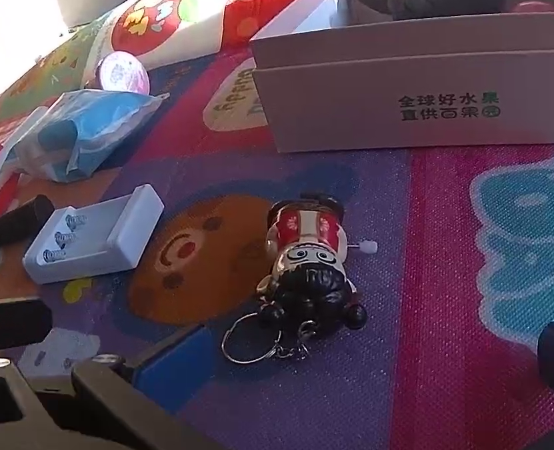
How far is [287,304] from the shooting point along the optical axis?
0.160m

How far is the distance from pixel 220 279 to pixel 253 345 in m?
0.043

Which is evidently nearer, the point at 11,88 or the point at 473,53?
the point at 473,53

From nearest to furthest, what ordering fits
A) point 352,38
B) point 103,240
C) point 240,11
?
1. point 352,38
2. point 103,240
3. point 240,11

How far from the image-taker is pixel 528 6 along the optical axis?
27.2cm

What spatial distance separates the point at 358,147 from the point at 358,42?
2.29 inches

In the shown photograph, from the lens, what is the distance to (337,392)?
0.510 ft

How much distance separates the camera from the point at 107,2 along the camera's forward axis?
1.586m

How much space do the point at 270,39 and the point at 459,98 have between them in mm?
96

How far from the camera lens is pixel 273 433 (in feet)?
0.495

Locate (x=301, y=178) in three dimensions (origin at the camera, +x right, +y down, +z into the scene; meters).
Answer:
(0.012, -0.024, 0.255)

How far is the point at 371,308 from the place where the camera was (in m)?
0.177

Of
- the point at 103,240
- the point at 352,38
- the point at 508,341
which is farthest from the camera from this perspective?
the point at 103,240

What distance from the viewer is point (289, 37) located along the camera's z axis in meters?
0.228

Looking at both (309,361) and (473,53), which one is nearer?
(309,361)

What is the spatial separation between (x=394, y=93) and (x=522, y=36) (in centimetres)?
6.7

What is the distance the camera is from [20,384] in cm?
7.9

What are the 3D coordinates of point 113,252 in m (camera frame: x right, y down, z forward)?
(-0.079, 0.013, 0.230)

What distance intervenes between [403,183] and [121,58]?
29.7 cm

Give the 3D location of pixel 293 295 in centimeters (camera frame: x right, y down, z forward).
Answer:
(0.5, 2.2, 15.9)

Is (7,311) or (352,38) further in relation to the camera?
(352,38)

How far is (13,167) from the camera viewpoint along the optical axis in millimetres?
353

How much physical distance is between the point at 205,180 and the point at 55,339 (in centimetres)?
12.3
